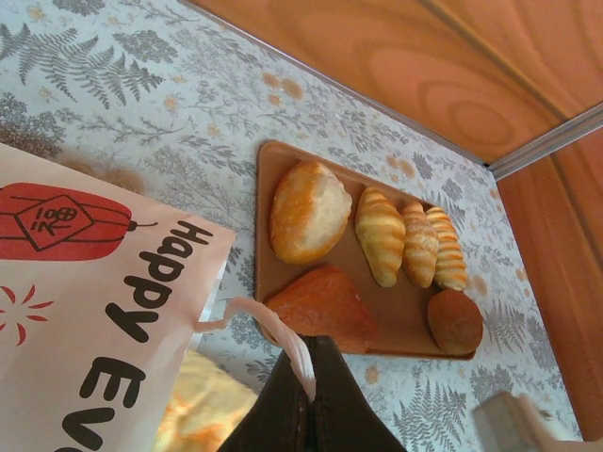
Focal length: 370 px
Query: The arm sets a ruler down so it separates the oval loaf from the round bun located at (454, 321). Which side of the ruler is the round bun located at (454, 321) on in the image, left or right?
Result: right
Query: Is it true that the round bun located at (454, 321) is anywhere but the left half of the image?
Result: yes
Query: Discarding the one that sits lower in the picture, which of the round bun located at (454, 321) or the oval loaf is kept?
Result: the oval loaf
